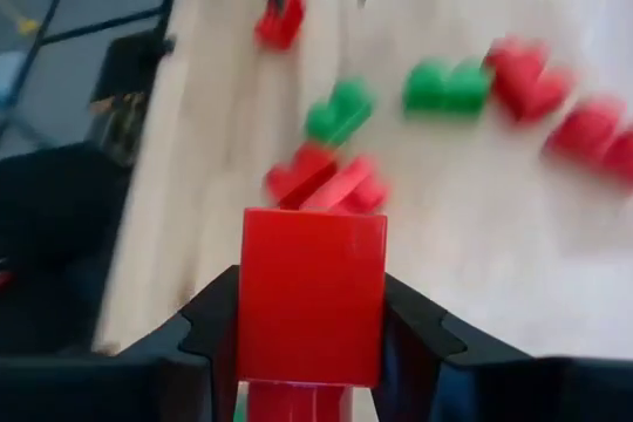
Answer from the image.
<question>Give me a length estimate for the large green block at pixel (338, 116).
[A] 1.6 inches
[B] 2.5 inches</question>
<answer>[B] 2.5 inches</answer>
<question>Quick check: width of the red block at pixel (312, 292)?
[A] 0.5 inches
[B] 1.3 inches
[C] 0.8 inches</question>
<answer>[B] 1.3 inches</answer>
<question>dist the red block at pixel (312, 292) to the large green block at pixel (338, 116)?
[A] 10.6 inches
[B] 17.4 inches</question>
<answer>[A] 10.6 inches</answer>
